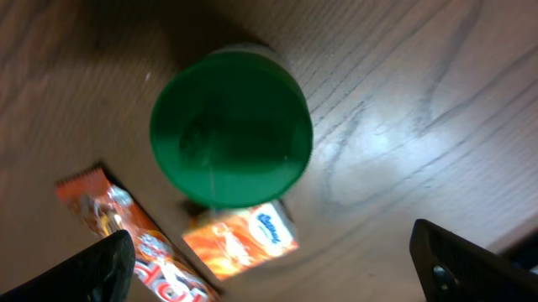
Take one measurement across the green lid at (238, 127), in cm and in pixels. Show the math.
True span ≈ 6.4 cm
Edges: (154, 150), (307, 110)
Span in pixels = √((307 − 154)² + (150 − 110)²) = 158 px
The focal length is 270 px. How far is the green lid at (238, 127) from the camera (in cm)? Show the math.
Depth = focal length × true span / span in pixels = 270 × 6.4 / 158 = 10.9 cm
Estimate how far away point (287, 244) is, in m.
0.20
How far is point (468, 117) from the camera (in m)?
0.19
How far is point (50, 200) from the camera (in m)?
0.23
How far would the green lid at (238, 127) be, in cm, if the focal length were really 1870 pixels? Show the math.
Depth = focal length × true span / span in pixels = 1870 × 6.4 / 158 = 75.7 cm
